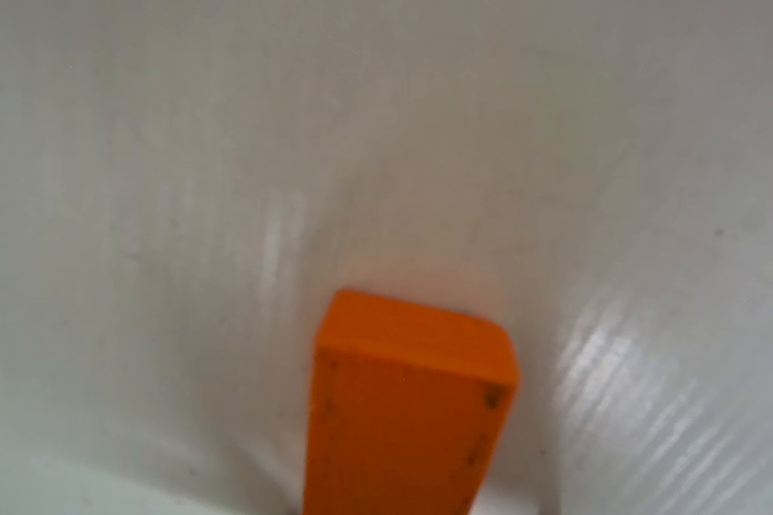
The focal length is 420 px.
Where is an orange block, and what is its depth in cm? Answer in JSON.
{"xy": [416, 369], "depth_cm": 5.8}
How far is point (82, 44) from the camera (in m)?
0.05
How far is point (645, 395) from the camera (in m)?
0.07
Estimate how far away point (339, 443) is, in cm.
6.5
